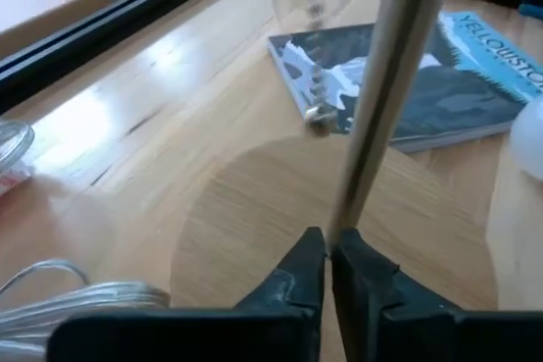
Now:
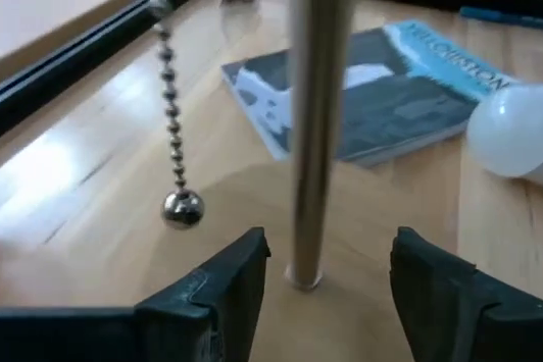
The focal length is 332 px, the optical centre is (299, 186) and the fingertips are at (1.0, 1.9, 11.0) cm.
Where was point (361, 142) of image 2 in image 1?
[401, 128]
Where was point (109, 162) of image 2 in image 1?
[155, 116]
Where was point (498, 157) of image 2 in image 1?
[539, 160]
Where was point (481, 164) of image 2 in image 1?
[520, 165]
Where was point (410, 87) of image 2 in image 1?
[457, 80]
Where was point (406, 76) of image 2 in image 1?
[454, 69]
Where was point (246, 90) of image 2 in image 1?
[291, 64]
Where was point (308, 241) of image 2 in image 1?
[350, 221]
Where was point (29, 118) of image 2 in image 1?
[79, 69]
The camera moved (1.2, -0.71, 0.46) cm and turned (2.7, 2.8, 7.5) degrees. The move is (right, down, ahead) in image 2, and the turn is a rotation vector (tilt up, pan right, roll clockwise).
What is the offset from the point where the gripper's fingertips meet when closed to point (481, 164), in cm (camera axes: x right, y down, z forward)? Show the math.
Match in image 1: (520, 165)
Lens distortion: small, but the parallax is too slight for a reliable depth
Depth ≈ 21.2 cm
Right of the camera = (x − centre x) × depth ÷ focal length = (481 − 299) × 21.2 ÷ 332 = 11.6 cm
Down from the camera = (y − centre y) × depth ÷ focal length = (164 − 186) × 21.2 ÷ 332 = -1.4 cm
From the fingertips = (right, down, depth) − fingertips = (11.6, -1.4, 21.2) − (1.0, 1.9, 11.0) = (10.6, -3.3, 10.2) cm
Between the fingers? no
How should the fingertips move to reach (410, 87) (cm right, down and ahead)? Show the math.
Match in image 1: (457, 80)
Lens distortion: small
Corrected for the turn = (457, 80) rotated by (-2.7, -2.8, -7.5) degrees = (422, 81)
Parallax in x = 422 − 410 = 12 px
Pixels from centre = 422 − 299 = 123 px
Depth = (focal length × move right − pixels from centre × move ahead) ÷ parallax = (332 × 1.2 − 123 × 0.46) ÷ 12 = (398.4 − 56.58) ÷ 12 = 341.82 ÷ 12 = 28.5 cm
Right of the camera = (x − centre x) × depth ÷ focal length = (410 − 299) × 28.5 ÷ 332 = 9.5 cm
Down from the camera = (y − centre y) × depth ÷ focal length = (87 − 186) × 28.5 ÷ 332 = -8.5 cm
From the fingertips = (right, down, depth) − fingertips = (9.5, -8.5, 28.5) − (1.0, 1.9, 11.0) = (8.5, -10.4, 17.5) cm
Between the fingers? no
